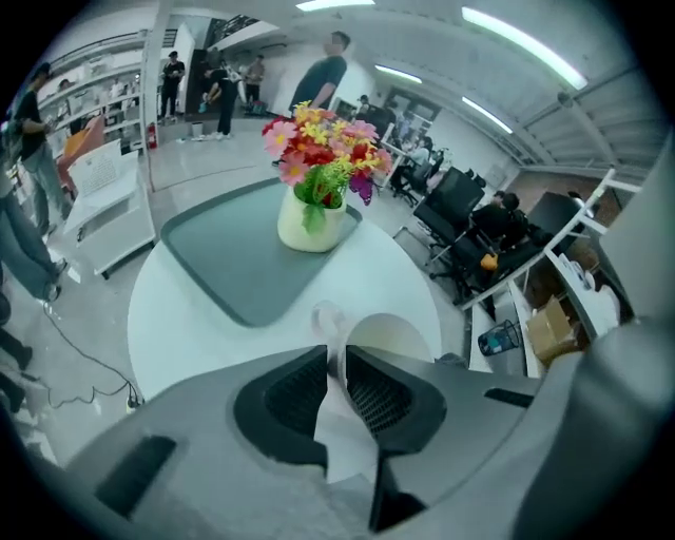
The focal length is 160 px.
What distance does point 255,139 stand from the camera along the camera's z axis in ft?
7.47

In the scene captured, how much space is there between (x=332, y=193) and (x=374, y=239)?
6.72 inches

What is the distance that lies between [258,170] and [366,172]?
2132 mm

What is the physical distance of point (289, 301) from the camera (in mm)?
189

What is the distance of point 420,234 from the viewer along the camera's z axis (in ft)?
6.60

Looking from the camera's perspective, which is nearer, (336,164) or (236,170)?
(336,164)

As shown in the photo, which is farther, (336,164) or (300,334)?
(300,334)

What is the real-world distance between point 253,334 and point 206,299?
7.3cm

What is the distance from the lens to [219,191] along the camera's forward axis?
1.25 m

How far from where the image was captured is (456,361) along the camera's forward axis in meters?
0.10

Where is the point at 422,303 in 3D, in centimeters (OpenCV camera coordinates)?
(16.0, 6.3, 27.4)

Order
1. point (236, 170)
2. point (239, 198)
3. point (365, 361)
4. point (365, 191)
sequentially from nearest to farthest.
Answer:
point (365, 361) → point (365, 191) → point (239, 198) → point (236, 170)

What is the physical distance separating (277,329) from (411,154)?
2.96m

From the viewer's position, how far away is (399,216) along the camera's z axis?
2110 millimetres

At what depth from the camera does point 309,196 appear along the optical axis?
0.19 meters

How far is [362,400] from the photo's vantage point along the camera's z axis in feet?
0.27

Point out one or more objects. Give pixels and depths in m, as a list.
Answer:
- cream ceramic mug (392,336): 0.125 m

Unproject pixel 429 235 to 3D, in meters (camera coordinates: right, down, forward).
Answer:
(1.358, -0.495, 2.118)
